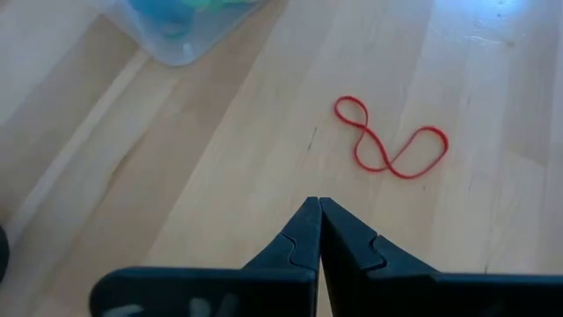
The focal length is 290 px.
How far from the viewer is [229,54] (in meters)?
0.251

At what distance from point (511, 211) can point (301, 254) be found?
0.258 m

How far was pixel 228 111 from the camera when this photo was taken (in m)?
0.234

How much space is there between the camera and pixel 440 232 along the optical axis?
225 mm

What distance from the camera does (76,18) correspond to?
243 mm

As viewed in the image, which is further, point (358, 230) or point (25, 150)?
point (25, 150)

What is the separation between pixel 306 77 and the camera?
25.3 cm

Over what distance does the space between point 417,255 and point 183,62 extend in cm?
24.6

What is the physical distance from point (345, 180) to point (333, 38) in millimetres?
139

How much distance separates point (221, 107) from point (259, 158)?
5.3 centimetres

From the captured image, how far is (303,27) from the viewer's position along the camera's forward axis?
27.1 cm

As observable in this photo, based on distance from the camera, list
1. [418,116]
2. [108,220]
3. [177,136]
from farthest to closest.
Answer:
[418,116], [177,136], [108,220]

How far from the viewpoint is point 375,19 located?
0.285 m

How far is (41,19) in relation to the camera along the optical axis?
0.238m

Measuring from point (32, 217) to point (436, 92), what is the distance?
34.0 centimetres

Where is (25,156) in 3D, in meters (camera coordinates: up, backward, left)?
(0.004, -0.203, 0.186)

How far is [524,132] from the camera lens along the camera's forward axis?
0.265m

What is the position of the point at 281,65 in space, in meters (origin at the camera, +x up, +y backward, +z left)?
(0.086, -0.254, 0.002)

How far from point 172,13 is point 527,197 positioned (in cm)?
34.4

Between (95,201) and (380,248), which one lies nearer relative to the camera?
(380,248)

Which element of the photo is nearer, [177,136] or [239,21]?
[177,136]

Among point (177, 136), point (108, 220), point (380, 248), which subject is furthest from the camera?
point (177, 136)

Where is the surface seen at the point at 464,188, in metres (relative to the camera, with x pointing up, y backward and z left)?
(-0.023, -0.239, -0.153)
